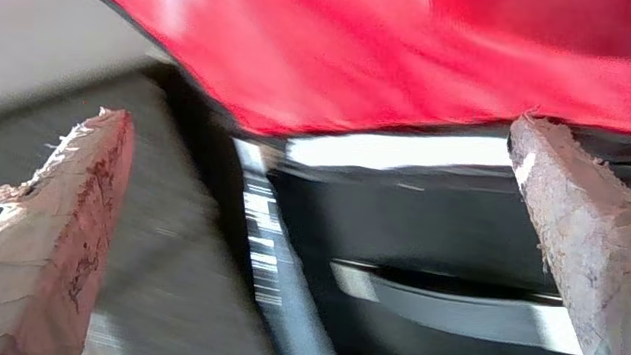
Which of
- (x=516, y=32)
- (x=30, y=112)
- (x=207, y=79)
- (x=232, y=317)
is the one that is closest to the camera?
(x=516, y=32)

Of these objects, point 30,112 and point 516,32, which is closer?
point 516,32

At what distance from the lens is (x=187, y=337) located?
72.3cm

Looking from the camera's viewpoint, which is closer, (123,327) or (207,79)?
(207,79)

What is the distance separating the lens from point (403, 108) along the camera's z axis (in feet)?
0.811

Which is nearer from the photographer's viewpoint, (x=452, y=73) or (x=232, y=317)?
(x=452, y=73)

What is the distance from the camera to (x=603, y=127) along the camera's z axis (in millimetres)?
189

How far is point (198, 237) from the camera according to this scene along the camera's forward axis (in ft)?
2.449

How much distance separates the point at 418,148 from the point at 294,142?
4.01 inches

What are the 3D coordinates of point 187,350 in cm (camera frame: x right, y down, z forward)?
(-18.9, 25.6, 72.1)

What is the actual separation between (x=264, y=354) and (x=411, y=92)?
25.84 inches

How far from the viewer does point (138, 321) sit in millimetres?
685

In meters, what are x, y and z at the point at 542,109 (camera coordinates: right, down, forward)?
(0.089, -0.027, 0.199)

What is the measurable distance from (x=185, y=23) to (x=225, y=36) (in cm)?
2.9

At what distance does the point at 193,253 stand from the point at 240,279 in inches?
3.78

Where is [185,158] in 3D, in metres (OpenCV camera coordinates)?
(-0.193, -0.028, 0.720)

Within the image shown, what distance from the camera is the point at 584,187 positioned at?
100 mm

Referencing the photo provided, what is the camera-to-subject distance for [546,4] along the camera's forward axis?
165mm

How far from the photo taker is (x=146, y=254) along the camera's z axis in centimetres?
70.0

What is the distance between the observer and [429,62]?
0.213m

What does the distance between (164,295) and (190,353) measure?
0.096 m

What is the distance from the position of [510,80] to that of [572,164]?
0.328 feet

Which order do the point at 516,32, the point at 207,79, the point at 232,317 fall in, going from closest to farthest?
the point at 516,32 < the point at 207,79 < the point at 232,317
